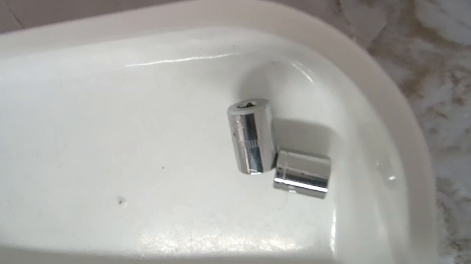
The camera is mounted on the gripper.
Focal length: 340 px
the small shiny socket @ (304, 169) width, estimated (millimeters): 21
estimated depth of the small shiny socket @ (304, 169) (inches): 5.3
